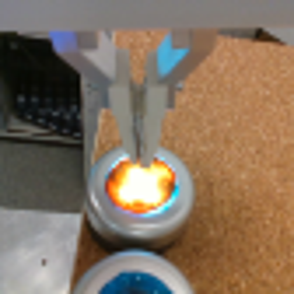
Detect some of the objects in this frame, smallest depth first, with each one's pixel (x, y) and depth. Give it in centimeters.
- silver metal can: [124, 271], 18.9 cm
- silver metal can: [159, 229], 21.0 cm

